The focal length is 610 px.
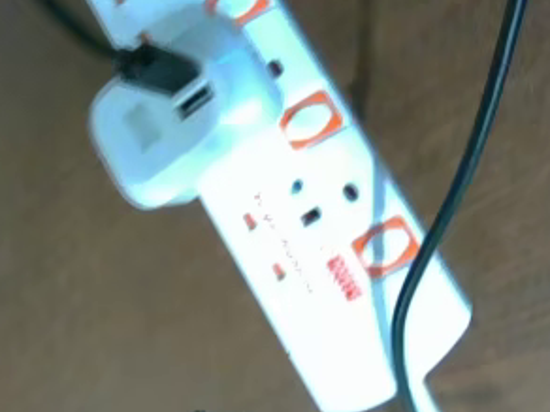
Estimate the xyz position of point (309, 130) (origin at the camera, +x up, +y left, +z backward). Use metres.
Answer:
(0.028, -0.012, -0.230)

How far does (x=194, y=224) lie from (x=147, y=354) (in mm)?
68

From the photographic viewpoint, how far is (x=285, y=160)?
233 mm

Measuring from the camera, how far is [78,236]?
11.71 inches

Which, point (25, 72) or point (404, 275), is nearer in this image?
point (404, 275)

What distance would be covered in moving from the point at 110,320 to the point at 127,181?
10.3 centimetres

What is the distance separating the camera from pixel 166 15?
0.806 ft

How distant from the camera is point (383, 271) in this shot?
225 millimetres

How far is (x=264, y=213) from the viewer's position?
0.237m

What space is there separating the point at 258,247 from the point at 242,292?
38 millimetres

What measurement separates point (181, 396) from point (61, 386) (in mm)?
70

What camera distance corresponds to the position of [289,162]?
232 millimetres

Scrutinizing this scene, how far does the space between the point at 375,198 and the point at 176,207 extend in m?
0.098

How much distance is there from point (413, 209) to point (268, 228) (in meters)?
0.057

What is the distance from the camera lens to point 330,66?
0.827ft

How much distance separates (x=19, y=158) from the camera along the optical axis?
307 mm

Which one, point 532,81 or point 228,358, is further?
point 228,358

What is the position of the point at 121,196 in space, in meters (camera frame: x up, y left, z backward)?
(0.004, 0.074, -0.288)

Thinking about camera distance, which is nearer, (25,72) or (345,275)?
(345,275)

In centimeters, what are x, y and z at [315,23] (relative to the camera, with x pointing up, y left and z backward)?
(7.4, -1.6, -25.3)

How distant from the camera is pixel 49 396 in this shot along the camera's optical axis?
0.308 m

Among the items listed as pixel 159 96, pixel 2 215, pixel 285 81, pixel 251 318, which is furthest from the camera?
pixel 2 215

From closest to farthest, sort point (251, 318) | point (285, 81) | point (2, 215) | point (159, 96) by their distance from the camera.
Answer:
1. point (159, 96)
2. point (285, 81)
3. point (251, 318)
4. point (2, 215)
